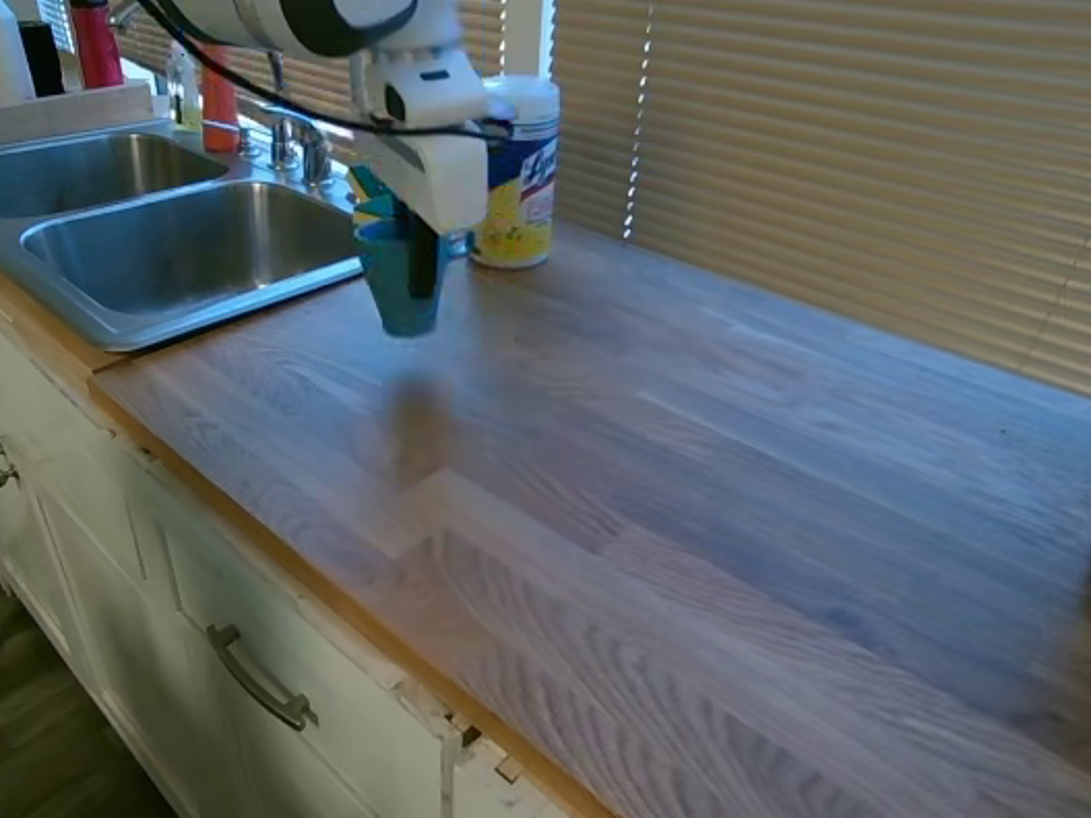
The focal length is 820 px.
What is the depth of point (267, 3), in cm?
49.3
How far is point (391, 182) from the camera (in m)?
0.677
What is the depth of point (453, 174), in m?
0.577
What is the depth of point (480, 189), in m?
0.590
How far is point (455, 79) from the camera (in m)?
0.581
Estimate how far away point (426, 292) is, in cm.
72.4
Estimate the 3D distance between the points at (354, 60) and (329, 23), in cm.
10.5
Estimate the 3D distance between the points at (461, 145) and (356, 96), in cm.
10.3
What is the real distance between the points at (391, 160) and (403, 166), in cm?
2.9
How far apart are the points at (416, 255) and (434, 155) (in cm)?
13.4
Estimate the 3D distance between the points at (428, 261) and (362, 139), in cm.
12.6
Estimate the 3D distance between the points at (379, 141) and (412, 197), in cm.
7.5
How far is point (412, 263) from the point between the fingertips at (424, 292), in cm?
3.6
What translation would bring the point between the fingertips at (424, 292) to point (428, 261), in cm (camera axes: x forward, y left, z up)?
-3.2, -0.5, 2.3
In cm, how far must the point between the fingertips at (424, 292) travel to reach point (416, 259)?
4.7
